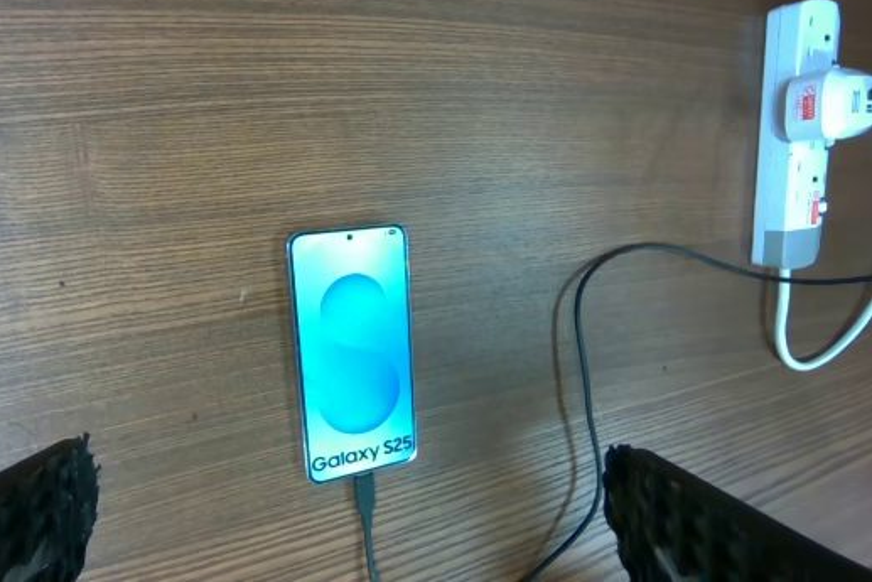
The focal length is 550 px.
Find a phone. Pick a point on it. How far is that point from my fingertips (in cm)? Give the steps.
Where the fingertips would meet: at (356, 473), depth ~ 9.5 cm
Phone: at (348, 262), depth ~ 30.5 cm
Ahead = object depth - fingertip depth = 30.5 - 9.5 = 21.0 cm
Right of the fingertips ~ -0.7 cm
Down from the fingertips ~ -4.4 cm
Distance = sqrt(ahead**2 + right**2 + down**2) = sqrt(21.0**2 + (-0.7)**2 + (-4.4)**2) = 21.5 cm
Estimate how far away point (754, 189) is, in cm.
44.8
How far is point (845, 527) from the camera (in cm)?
57.7
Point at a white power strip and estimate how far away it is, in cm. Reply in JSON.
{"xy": [805, 22], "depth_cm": 41.1}
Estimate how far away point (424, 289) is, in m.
0.335
